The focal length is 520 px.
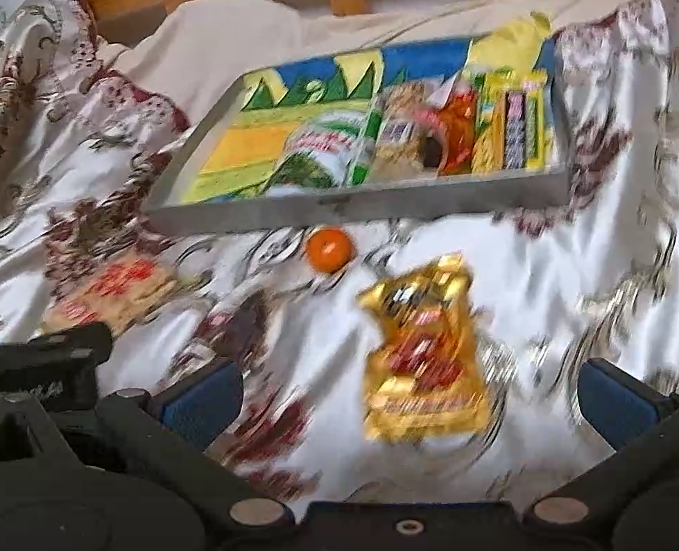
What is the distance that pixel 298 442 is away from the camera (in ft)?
0.853

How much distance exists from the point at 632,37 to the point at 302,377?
426mm

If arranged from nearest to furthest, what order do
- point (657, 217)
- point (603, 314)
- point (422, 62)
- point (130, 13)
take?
point (603, 314), point (657, 217), point (422, 62), point (130, 13)

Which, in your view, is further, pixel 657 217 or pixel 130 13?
pixel 130 13

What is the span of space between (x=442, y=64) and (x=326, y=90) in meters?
0.130

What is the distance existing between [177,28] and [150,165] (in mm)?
244

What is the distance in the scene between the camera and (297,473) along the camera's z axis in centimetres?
24.9

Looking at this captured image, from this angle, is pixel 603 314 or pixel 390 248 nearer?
pixel 603 314

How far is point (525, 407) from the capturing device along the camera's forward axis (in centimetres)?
23.6

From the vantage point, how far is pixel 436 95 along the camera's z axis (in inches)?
15.78

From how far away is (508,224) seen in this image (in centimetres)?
31.1

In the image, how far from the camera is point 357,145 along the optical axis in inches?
16.77

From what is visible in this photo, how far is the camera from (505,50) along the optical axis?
47.1 cm

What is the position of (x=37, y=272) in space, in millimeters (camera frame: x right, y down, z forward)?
(-271, 2, 406)

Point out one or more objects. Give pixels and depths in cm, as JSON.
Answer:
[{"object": "tray", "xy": [363, 204], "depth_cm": 37.0}, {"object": "gold pouch", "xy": [426, 356], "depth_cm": 26.4}]

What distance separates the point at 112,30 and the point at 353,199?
2.084ft

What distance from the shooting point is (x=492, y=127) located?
35.4 cm

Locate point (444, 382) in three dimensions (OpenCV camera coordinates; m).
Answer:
(0.052, 0.055, 0.256)
